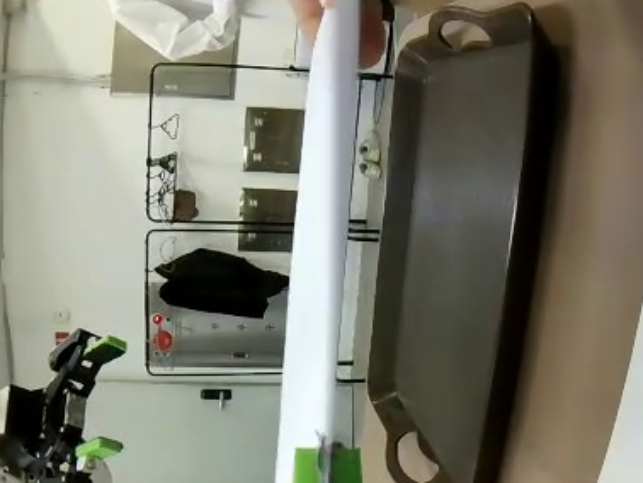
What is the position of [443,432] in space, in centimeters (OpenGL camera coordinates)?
(10.8, -16.8, -51.9)

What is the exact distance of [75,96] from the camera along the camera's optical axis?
3.923m

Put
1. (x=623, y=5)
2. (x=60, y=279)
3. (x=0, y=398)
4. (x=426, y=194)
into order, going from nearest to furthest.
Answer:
(x=623, y=5) → (x=0, y=398) → (x=426, y=194) → (x=60, y=279)

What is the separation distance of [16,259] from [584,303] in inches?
174.93

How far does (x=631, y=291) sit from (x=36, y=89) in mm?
4308

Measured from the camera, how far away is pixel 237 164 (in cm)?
420.9

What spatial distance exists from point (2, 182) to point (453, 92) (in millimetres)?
4185

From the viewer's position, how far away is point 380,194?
423.3 cm

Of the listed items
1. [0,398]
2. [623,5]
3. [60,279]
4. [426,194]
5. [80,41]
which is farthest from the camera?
[60,279]

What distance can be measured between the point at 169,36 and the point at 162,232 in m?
2.542

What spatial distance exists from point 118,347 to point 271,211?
3.818m

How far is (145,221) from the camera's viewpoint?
13.737 ft

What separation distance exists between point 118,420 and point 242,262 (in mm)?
1657

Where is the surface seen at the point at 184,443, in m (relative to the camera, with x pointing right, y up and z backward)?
(-1.094, -1.585, -4.621)

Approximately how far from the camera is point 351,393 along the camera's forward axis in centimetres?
466.8

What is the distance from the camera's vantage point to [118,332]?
4328 mm

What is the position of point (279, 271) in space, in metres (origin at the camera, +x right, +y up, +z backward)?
(-0.298, -0.211, -4.391)

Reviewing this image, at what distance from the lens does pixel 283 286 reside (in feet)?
13.930

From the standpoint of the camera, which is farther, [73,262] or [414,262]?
[73,262]

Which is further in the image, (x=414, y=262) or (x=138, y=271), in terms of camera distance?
(x=138, y=271)

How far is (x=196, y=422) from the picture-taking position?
15.111ft

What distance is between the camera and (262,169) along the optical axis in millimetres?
4242

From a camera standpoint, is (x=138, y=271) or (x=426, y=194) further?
(x=138, y=271)
